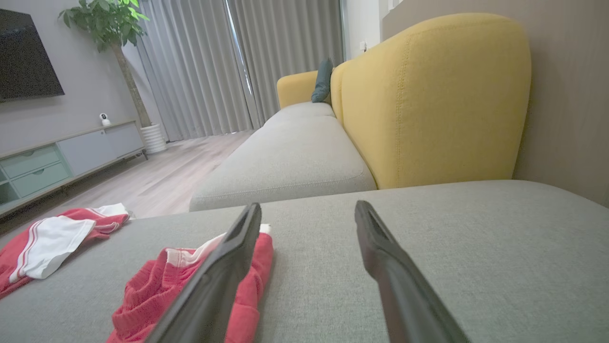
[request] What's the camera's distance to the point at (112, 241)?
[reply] approx. 17.0 in
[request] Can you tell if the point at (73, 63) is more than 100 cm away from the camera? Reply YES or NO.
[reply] YES
